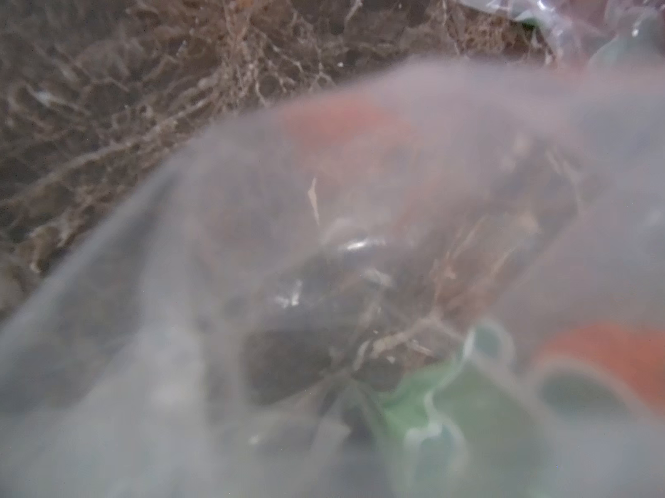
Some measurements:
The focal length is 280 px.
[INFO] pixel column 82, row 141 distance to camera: 8cm
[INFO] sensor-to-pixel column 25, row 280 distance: 8cm
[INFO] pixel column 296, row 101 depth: 10cm
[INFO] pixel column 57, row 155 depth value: 8cm
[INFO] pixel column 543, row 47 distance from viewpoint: 14cm
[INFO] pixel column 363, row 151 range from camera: 11cm
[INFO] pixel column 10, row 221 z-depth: 8cm
